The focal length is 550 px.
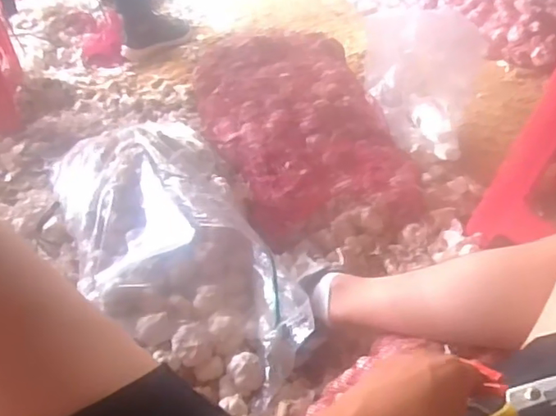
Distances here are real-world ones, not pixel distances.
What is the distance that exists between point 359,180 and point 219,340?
417 millimetres

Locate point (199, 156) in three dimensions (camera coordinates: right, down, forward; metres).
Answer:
(-0.147, -0.096, 1.042)

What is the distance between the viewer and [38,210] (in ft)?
3.587

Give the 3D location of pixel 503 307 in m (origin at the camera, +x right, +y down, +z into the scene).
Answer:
(0.274, 0.121, 0.674)

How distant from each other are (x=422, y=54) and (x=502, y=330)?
2.184ft

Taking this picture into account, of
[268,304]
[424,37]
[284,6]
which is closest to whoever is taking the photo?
[268,304]

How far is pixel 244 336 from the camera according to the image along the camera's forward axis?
868mm

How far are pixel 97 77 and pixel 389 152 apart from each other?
898 mm

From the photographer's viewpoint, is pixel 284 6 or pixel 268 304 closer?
pixel 268 304

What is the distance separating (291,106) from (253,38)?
0.267m

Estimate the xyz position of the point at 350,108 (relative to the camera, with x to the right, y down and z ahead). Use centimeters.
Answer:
(15.4, -21.1, 117.5)

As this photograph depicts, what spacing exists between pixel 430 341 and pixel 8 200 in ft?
2.918

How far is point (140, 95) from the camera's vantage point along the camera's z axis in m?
1.518

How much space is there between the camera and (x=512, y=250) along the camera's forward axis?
0.672m

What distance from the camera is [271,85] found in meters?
1.187

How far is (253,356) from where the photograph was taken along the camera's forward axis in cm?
82.4

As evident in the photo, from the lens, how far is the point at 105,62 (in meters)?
1.695

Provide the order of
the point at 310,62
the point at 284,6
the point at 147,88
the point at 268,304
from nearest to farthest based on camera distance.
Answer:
the point at 268,304
the point at 310,62
the point at 147,88
the point at 284,6

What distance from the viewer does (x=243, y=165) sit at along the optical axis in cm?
105.7

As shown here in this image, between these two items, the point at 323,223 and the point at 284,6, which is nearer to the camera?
the point at 323,223

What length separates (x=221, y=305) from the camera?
880 millimetres

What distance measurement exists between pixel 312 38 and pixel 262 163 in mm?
467

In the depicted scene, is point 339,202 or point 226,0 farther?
point 226,0
